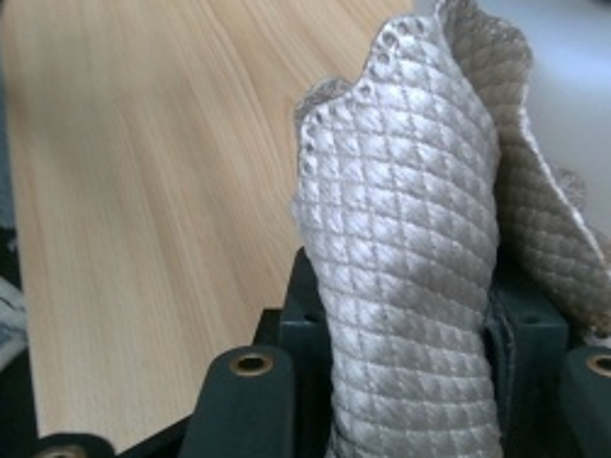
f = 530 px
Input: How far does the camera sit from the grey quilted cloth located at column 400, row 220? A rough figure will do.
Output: 0.07 m
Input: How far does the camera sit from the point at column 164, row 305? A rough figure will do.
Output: 0.20 m
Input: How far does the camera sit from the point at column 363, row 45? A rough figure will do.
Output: 0.28 m
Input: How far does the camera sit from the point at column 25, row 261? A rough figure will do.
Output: 0.22 m
